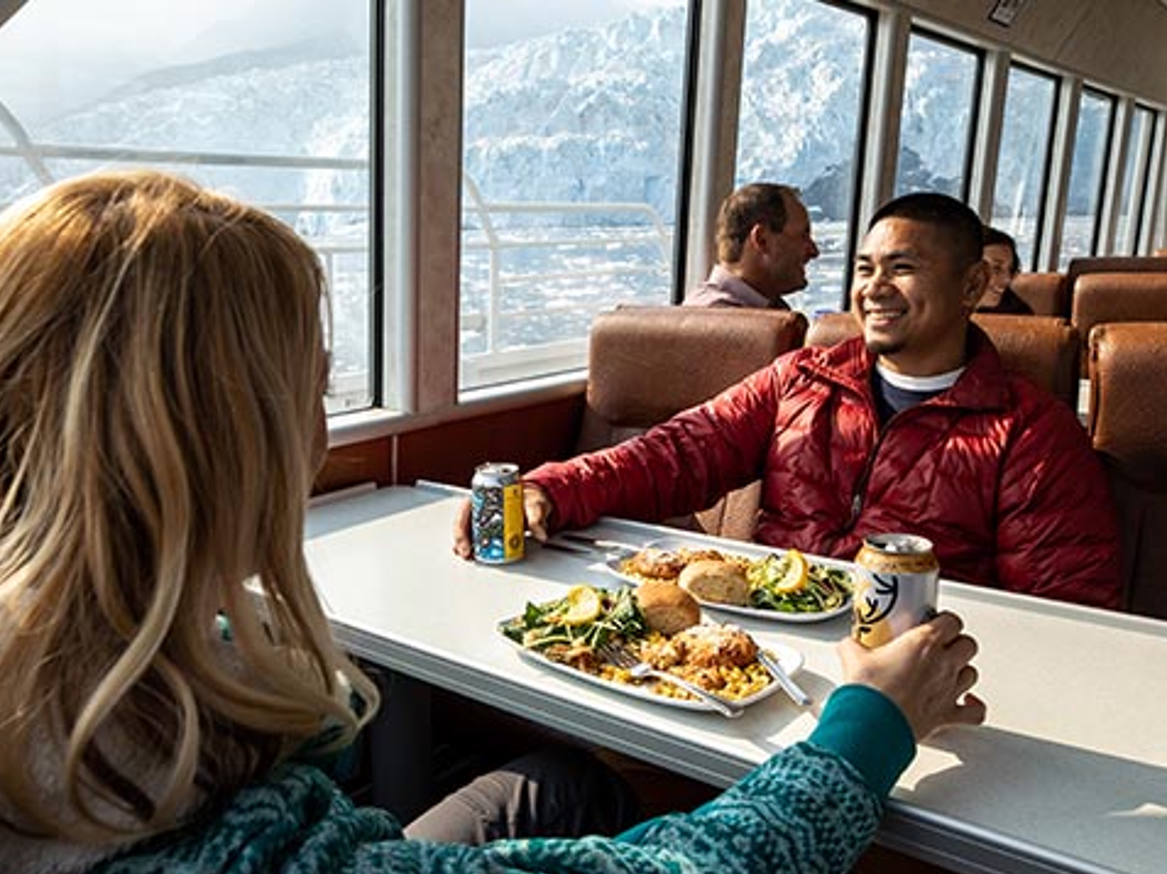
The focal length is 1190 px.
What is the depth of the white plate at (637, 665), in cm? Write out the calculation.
Edges: (498, 632), (800, 688)
Real size ≈ 33.9 cm
Apparent size = sqrt((800 - 498)^2 + (688 - 632)^2) = 307 px
Depth = focal length * real size / apparent size = 1190 * 33.9 / 307 = 131.4 cm
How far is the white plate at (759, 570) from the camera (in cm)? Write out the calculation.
Edges: (604, 566), (851, 591)
Real size ≈ 33.7 cm
Apparent size = sqrt((851 - 604)^2 + (591 - 566)^2) = 248 px
Depth = focal length * real size / apparent size = 1190 * 33.7 / 248 = 161.7 cm
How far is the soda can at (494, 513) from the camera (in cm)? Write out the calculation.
Edges: (496, 462), (500, 565)
Real size ≈ 15.4 cm
Apparent size = sqrt((500 - 496)^2 + (565 - 462)^2) = 103 px
Depth = focal length * real size / apparent size = 1190 * 15.4 / 103 = 177.9 cm
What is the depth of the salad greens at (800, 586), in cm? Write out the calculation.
Edges: (751, 582), (851, 582)
Real size ≈ 13.4 cm
Apparent size = 851 - 751 = 100 px
Depth = focal length * real size / apparent size = 1190 * 13.4 / 100 = 159.5 cm
